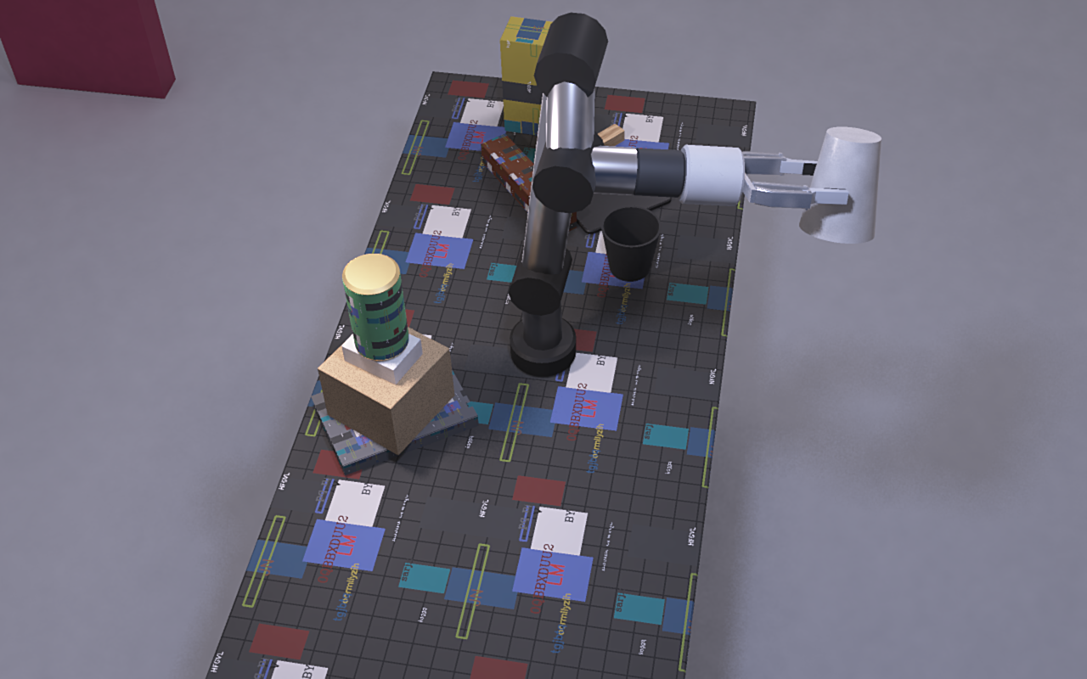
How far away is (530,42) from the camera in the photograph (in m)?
2.042

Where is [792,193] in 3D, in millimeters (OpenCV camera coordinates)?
(262, -153, 1477)

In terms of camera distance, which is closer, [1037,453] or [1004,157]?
[1037,453]

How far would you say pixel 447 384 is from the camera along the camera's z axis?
69.51 inches

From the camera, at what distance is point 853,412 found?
8.481ft

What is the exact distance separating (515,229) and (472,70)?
1.357 m

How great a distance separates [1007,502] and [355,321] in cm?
134.2

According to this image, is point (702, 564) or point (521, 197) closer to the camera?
point (521, 197)

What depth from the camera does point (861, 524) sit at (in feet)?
7.936

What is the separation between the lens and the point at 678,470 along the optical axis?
1.734m

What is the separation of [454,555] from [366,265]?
35.8 centimetres

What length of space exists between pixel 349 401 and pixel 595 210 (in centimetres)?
52.2

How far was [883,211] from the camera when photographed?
294.1 centimetres

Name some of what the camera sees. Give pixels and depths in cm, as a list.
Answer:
- box (385,400): 167.5 cm

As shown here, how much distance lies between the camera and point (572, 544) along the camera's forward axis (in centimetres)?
166.5

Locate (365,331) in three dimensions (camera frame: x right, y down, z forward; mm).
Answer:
(-208, -9, 1637)

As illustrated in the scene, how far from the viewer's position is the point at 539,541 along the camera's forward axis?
167.0cm

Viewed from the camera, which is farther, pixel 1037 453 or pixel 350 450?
pixel 1037 453
